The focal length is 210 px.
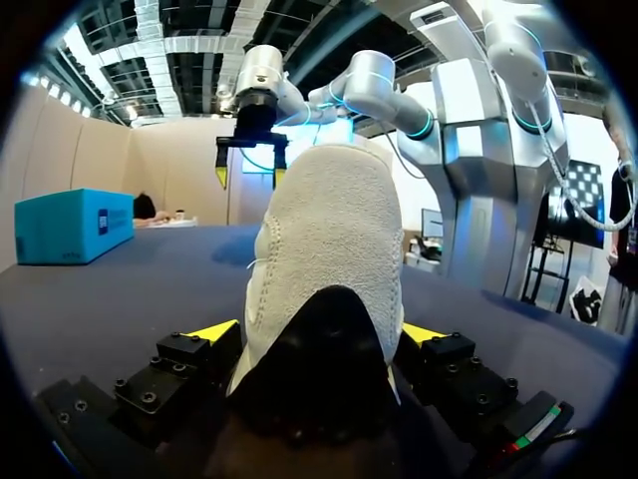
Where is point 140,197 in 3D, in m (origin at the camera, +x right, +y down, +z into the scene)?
(-1.370, -0.366, 1.169)

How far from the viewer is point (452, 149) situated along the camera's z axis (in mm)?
454

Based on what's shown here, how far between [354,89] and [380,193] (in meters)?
0.503

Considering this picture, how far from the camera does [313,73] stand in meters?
4.119

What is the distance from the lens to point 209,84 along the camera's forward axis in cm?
371.4

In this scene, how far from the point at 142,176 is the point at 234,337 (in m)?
2.624

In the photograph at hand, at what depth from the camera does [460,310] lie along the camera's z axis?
0.206 metres

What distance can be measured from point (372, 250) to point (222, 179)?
0.328 metres

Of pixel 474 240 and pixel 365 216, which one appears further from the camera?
pixel 474 240

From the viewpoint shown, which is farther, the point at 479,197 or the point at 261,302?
the point at 479,197

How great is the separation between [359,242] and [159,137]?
267.6 cm

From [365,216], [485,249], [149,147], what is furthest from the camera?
[149,147]

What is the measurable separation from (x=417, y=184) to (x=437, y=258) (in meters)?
1.162

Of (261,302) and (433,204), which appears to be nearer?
(261,302)

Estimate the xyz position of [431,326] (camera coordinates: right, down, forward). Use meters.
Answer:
(0.113, 0.082, 0.176)

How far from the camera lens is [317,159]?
6.4 cm

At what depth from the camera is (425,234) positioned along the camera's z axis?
2343mm

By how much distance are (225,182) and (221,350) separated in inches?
12.20

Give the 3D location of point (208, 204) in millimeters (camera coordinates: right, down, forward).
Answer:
(-1131, -421, 1965)

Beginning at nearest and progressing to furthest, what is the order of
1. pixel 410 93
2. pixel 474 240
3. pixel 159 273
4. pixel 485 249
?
pixel 159 273
pixel 485 249
pixel 474 240
pixel 410 93

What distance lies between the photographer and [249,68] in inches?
12.14

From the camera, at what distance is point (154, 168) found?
170.1 cm

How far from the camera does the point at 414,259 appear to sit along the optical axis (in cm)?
209.8
